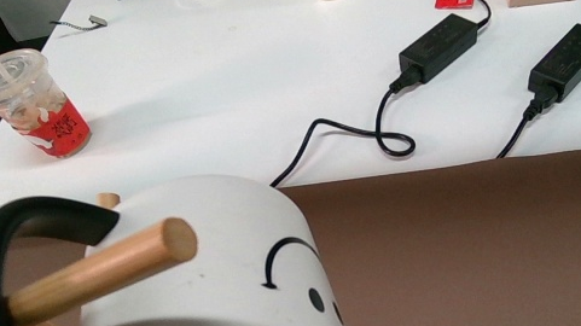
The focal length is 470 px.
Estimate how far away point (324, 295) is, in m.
0.162
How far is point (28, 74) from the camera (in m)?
0.553
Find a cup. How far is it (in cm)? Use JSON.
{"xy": [25, 97], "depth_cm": 55.6}
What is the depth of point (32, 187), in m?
0.608
